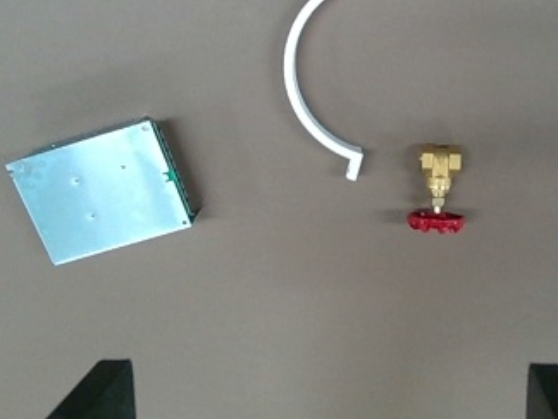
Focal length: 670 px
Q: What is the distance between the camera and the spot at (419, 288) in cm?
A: 63.5 cm
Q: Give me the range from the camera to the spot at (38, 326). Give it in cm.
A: 69.0 cm
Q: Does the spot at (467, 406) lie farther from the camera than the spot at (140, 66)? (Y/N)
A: Y
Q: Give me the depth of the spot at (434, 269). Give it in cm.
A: 62.6 cm
